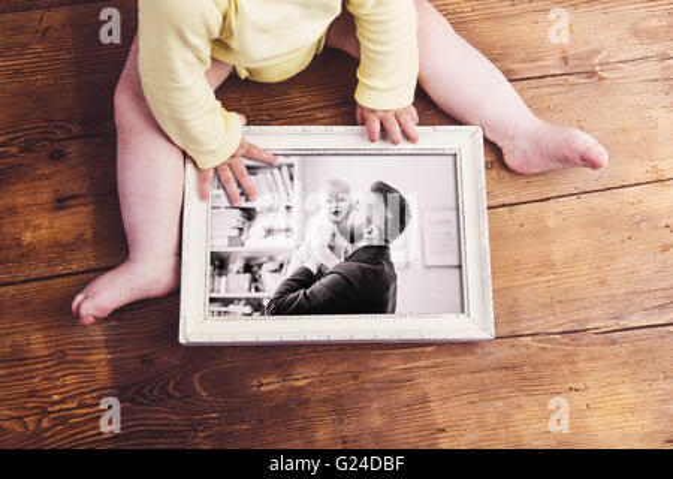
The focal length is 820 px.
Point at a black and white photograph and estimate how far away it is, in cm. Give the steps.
Position in the image: (340, 238)
Opposite edges: (211, 253), (459, 226)
Size in the image = sqrt((459 - 211)^2 + (253 - 226)^2) = 249 px
True size: about 25.2 cm
Depth = focal length * true size / size in the image = 820 * 25.2 / 249 = 83.0 cm
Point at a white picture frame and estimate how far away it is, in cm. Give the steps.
Position in the image: (344, 324)
Opposite edges: (183, 282), (485, 219)
Size in the image = sqrt((485 - 183)^2 + (282 - 219)^2) = 309 px
True size: about 30.7 cm
Depth = focal length * true size / size in the image = 820 * 30.7 / 309 = 81.5 cm
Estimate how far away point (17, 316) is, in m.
0.843
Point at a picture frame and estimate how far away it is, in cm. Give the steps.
Position in the image: (278, 234)
Opposite edges: (183, 264), (485, 216)
Size in the image = sqrt((485 - 183)^2 + (264 - 216)^2) = 306 px
True size: about 30.7 cm
Depth = focal length * true size / size in the image = 820 * 30.7 / 306 = 82.3 cm
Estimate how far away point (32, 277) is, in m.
0.850
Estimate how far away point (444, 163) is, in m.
0.842
